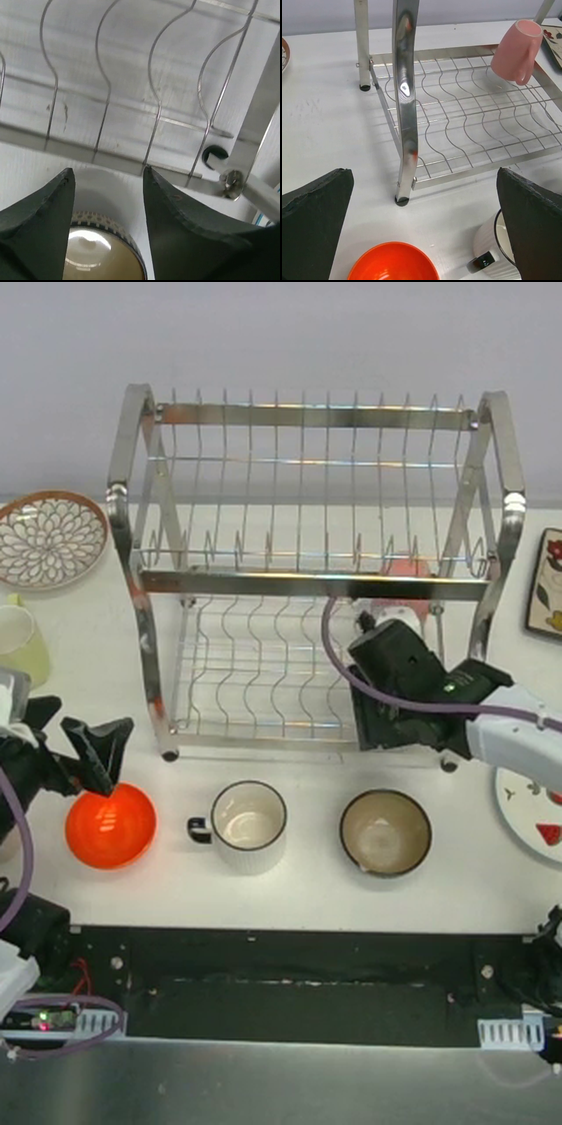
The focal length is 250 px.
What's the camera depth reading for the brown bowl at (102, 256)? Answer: The brown bowl at (102, 256) has a depth from the camera of 256 millimeters.
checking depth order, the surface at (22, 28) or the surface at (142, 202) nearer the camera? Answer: Between the surface at (22, 28) and the surface at (142, 202), the one closer to the camera is the surface at (22, 28).
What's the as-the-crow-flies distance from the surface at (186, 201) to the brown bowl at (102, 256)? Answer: Between the surface at (186, 201) and the brown bowl at (102, 256), the distance is 197 millimeters.
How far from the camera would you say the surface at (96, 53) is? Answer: The distance between the lens and the surface at (96, 53) is 214 millimeters.
